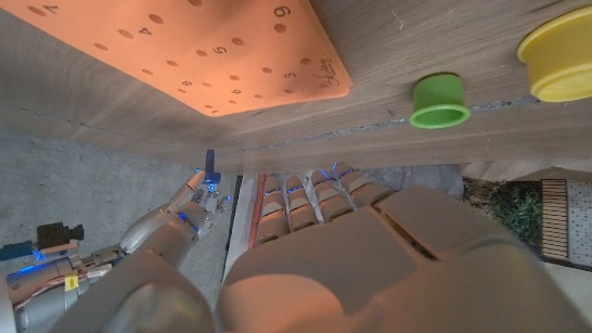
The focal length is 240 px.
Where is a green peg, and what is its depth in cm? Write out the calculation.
Location: (437, 102)
Edge pixels: (440, 73), (440, 128)
Span in the image = 128 - 73 = 55 px
Actual span ~ 4.9 cm
Depth = focal length * actual span / span in the image = 240 * 4.9 / 55 = 21.4 cm
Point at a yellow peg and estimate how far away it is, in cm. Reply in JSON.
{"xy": [576, 50], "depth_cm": 14.4}
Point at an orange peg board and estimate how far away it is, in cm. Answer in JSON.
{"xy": [175, 39], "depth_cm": 19.0}
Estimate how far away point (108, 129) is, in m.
0.484
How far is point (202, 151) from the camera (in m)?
0.586
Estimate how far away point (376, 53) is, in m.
0.197
